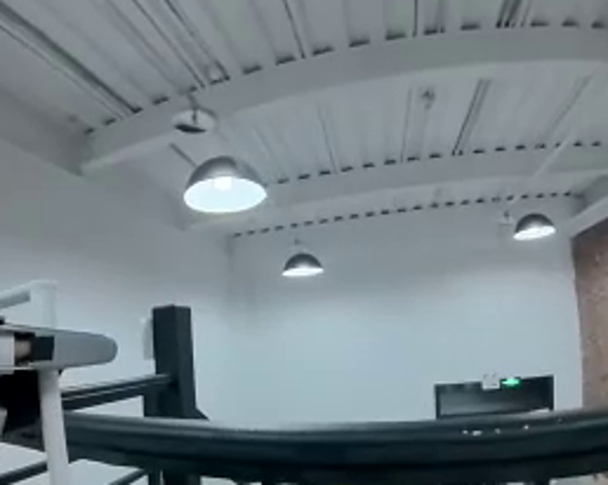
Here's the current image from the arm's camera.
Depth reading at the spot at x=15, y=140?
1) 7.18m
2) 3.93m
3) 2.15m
3) 2.15m
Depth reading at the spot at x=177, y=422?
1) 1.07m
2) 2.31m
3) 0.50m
3) 0.50m
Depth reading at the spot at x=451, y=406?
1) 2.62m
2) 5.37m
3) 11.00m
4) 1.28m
2) 5.37m
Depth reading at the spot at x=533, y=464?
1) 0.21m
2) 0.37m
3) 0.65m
2) 0.37m
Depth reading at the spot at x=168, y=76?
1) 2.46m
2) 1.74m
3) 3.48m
1) 2.46m
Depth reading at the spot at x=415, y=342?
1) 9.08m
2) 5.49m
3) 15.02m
2) 5.49m
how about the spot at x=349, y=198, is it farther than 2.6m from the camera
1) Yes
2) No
1) Yes
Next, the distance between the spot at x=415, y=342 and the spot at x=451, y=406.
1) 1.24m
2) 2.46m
1) 1.24m
